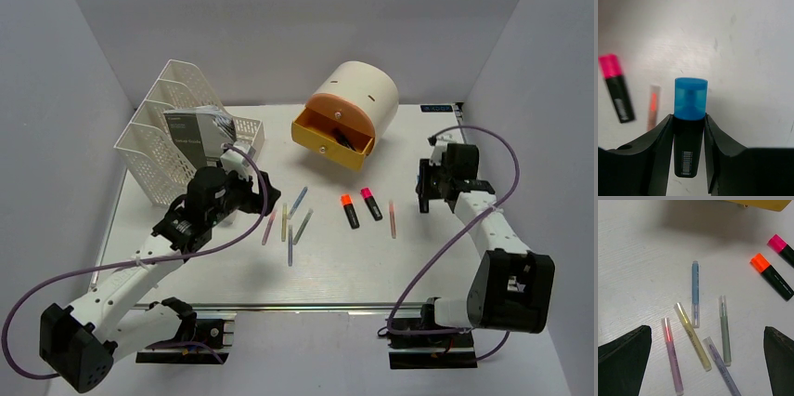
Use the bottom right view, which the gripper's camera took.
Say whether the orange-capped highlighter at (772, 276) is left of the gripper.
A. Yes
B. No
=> B
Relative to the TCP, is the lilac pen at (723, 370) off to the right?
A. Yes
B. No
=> A
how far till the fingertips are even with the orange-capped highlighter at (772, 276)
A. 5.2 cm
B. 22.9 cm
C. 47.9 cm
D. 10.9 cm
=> B
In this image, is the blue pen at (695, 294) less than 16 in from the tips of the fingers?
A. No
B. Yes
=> B
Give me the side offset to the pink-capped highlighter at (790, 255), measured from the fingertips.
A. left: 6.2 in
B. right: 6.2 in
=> B
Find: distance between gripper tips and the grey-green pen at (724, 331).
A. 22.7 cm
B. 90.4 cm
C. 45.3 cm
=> A
